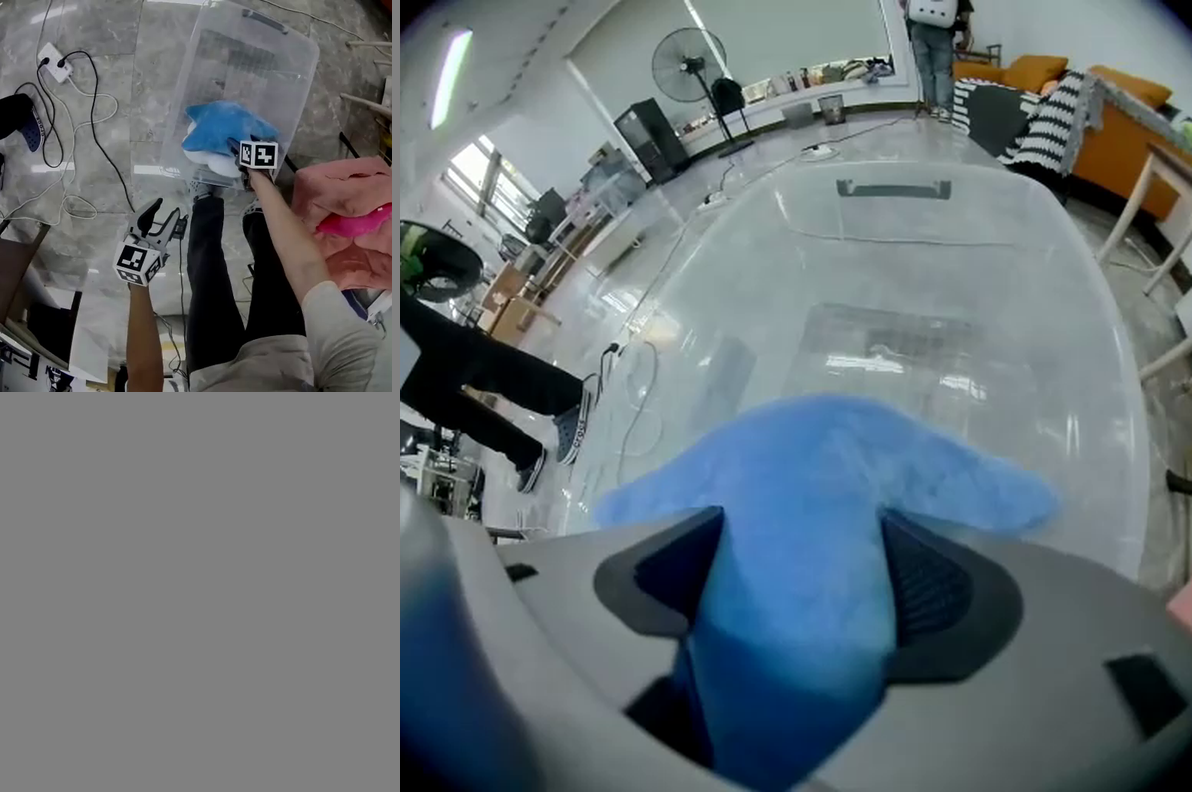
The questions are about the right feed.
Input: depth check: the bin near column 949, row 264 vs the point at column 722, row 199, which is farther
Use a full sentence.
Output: In terms of distance to the camera, between the bin near column 949, row 264 and the point at column 722, row 199 the larger belongs to the point at column 722, row 199.
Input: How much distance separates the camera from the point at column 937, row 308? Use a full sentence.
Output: The point at column 937, row 308 lies at roughly 17.2 inches from the camera.
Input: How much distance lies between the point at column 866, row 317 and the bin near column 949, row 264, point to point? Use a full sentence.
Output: A straight line from the point at column 866, row 317 to the bin near column 949, row 264 would be 11.0 inches long.
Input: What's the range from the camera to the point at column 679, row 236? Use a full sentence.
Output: The depth of the point at column 679, row 236 is 39.5 inches.
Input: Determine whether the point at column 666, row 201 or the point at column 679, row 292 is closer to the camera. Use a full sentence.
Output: Of the point at column 679, row 292 and the point at column 666, row 201, the one nearer the lens is the point at column 679, row 292.
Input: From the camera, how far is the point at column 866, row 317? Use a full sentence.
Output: The point at column 866, row 317 lies at roughly 18.8 inches from the camera.
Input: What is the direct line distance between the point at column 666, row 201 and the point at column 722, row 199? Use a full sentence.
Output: A string stretched from the point at column 666, row 201 to the point at column 722, row 199 would measure 40.0 inches.
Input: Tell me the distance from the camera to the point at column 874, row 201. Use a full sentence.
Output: The point at column 874, row 201 has a depth from the camera of 25.6 inches.
